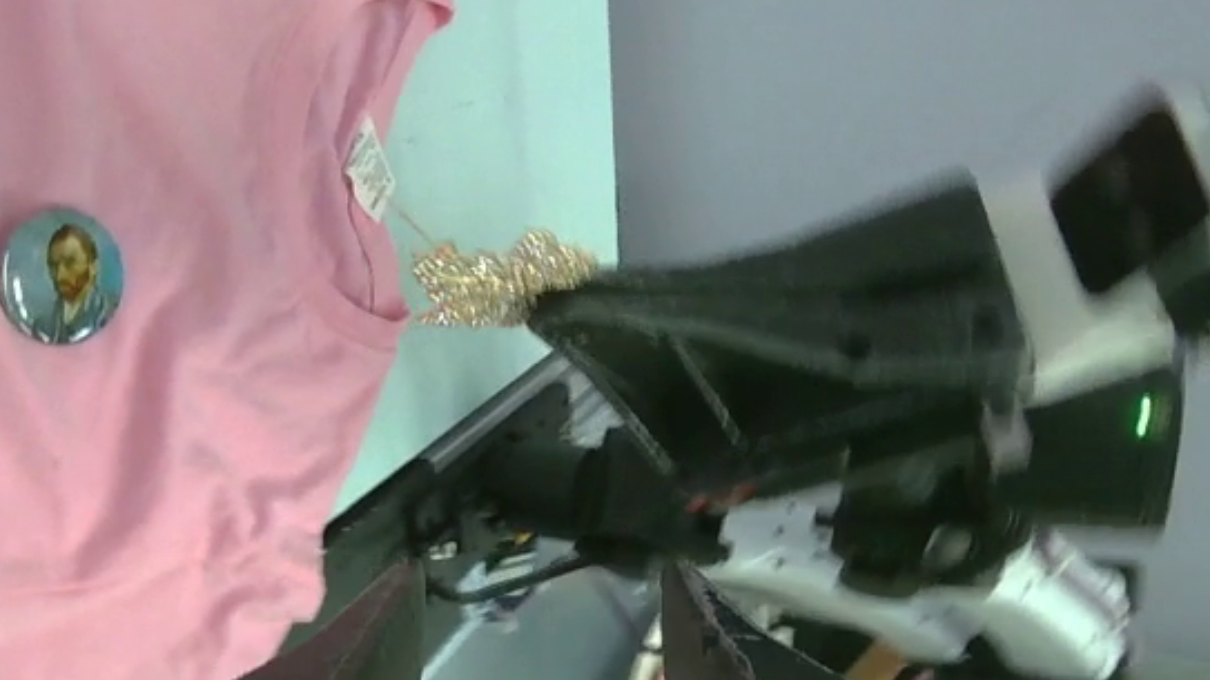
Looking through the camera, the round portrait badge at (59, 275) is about 277 millimetres away.
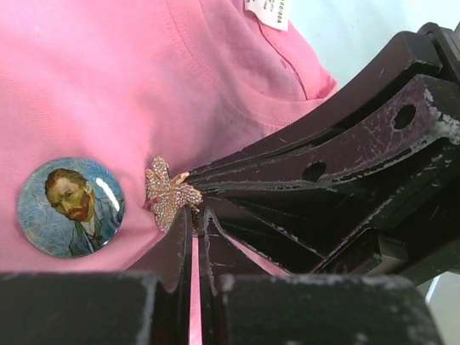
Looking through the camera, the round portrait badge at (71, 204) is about 144 millimetres away.
